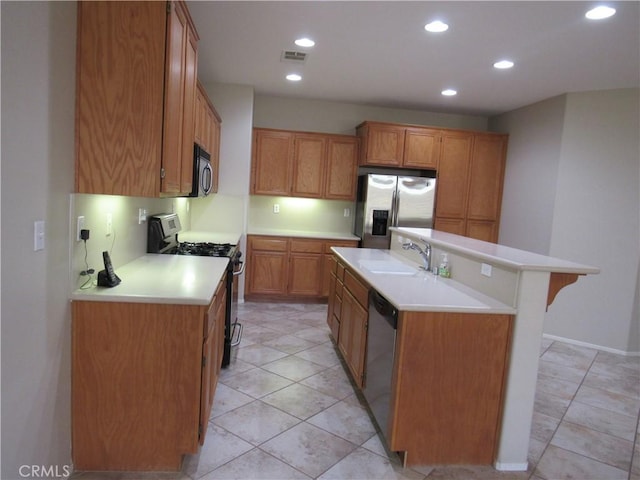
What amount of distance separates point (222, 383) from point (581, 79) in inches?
166

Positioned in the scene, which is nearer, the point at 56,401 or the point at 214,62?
the point at 56,401

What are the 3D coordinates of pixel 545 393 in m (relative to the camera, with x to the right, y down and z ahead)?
(1.73, 1.18, 3.33)

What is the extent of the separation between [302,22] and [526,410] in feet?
9.55

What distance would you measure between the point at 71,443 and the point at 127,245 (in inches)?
48.2

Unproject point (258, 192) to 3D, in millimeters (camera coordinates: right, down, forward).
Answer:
(-780, -603, 5496)

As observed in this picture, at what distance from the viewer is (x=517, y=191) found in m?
5.45

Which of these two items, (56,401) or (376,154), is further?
(376,154)

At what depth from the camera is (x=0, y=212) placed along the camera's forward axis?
4.69 feet

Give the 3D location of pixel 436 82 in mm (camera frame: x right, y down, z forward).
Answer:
(1226, -1657, 4559)

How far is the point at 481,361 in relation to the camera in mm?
2234

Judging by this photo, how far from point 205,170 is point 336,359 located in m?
1.91

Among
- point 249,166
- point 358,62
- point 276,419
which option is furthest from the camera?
point 249,166

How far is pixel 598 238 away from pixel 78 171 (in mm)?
4702

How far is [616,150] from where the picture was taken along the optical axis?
4.37 metres

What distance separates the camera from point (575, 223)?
15.0 feet

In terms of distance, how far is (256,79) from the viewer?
4859 mm

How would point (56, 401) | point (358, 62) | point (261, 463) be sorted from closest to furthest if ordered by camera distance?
1. point (56, 401)
2. point (261, 463)
3. point (358, 62)

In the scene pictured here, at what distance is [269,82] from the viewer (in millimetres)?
4945

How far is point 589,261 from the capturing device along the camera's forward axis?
178 inches

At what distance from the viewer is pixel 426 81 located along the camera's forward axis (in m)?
4.54

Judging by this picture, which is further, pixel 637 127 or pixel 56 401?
pixel 637 127

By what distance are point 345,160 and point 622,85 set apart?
3002 millimetres
